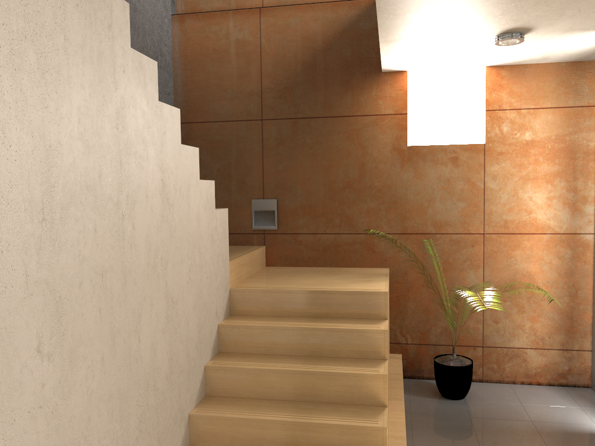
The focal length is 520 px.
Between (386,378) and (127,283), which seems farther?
(386,378)

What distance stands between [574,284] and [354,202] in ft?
5.99

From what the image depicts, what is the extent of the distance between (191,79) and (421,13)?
7.57 ft

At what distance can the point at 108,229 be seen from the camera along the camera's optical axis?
78.4 inches

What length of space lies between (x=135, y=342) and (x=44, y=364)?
1.93 feet

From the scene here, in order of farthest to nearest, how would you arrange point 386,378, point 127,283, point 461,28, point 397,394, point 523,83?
point 523,83 → point 397,394 → point 461,28 → point 386,378 → point 127,283

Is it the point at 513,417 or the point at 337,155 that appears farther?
the point at 337,155

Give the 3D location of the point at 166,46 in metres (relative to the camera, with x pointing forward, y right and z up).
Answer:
(4.37, -1.11, 1.49)

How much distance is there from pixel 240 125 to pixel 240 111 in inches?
4.5

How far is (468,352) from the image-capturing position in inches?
165

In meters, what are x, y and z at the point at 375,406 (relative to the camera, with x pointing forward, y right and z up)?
(2.83, 0.43, -1.01)

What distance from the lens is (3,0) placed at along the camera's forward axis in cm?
146

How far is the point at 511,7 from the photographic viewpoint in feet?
8.96

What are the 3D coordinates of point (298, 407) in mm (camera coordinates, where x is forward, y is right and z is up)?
(2823, 8, -1014)

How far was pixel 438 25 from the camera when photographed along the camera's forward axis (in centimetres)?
300

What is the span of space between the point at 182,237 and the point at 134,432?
96cm

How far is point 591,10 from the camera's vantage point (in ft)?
9.17

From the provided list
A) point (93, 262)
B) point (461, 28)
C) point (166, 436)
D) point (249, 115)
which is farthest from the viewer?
point (249, 115)

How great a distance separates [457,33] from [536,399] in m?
2.69

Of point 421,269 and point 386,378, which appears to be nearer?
point 386,378

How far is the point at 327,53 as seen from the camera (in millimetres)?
4241

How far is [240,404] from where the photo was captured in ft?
9.45

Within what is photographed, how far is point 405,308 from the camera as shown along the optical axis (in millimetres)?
4257
